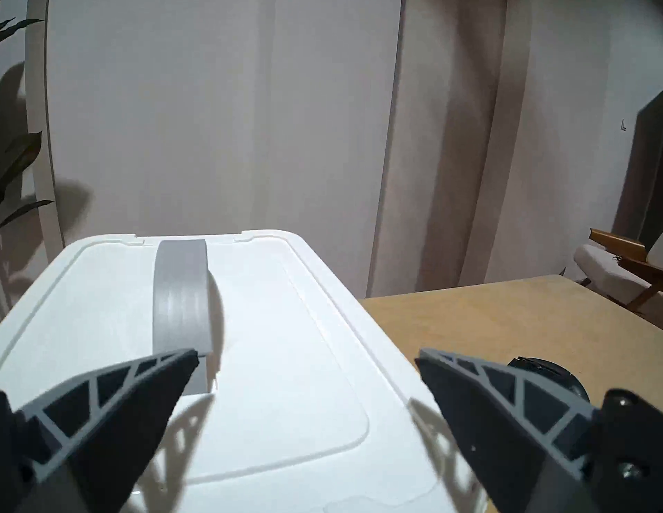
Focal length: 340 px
[request] Is point (455, 147) less than 96 cm away from where the picture was taken? Write 1 for yes and 0 for no.
[reply] 0
[request] Please give distance of point (455, 147) from point (250, 202). Answer in centimetres.
[reply] 115
[request] How far away from the viewer does point (151, 30) sit, in centimetres?
[reply] 107
[request] Camera distance of point (100, 466), in centimetres?
[reply] 6
